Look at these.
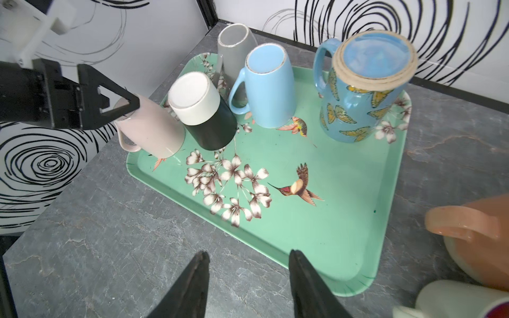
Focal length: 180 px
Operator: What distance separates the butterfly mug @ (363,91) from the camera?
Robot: roughly 191 mm
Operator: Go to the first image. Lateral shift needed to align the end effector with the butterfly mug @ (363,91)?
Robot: 126 mm right
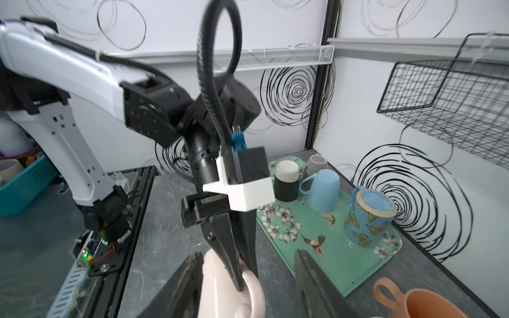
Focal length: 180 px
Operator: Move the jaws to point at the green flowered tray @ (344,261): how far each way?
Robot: 231 mm right; 311 mm down
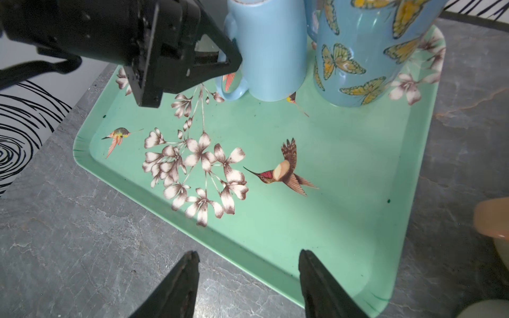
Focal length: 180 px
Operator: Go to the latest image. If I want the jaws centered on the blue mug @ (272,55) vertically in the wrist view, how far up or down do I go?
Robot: 93 mm up
